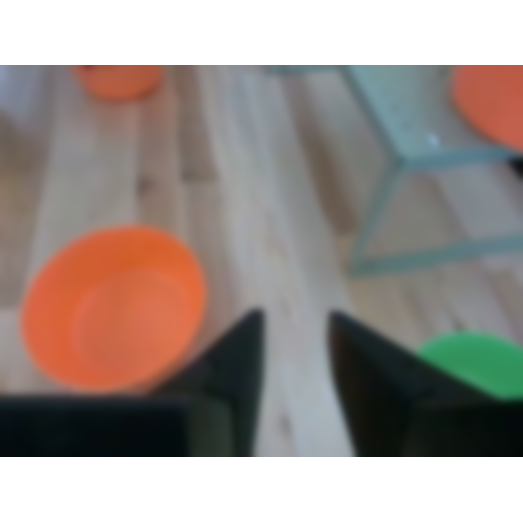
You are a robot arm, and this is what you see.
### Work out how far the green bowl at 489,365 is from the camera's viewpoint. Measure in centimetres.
22.8

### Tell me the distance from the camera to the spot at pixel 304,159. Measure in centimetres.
37.1

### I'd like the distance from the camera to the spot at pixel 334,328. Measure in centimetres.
9.7

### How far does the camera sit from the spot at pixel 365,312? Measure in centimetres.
28.1

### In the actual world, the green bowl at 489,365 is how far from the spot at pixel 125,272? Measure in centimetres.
27.3

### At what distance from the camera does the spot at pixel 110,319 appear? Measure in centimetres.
26.8

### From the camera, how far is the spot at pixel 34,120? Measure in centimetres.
38.8

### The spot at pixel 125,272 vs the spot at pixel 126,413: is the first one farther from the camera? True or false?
true

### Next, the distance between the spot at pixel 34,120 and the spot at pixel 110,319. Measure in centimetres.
26.9

